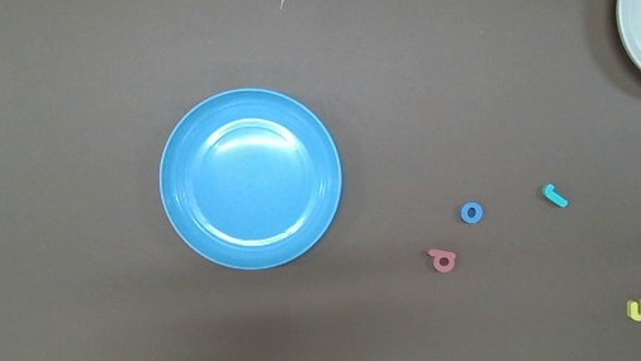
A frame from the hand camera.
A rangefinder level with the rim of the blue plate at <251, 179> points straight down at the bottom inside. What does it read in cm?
1.7 cm
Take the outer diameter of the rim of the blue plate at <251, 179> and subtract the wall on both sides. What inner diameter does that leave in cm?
18.6 cm
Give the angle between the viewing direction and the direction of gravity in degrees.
5 deg
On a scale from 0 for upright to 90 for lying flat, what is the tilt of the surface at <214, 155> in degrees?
87 deg
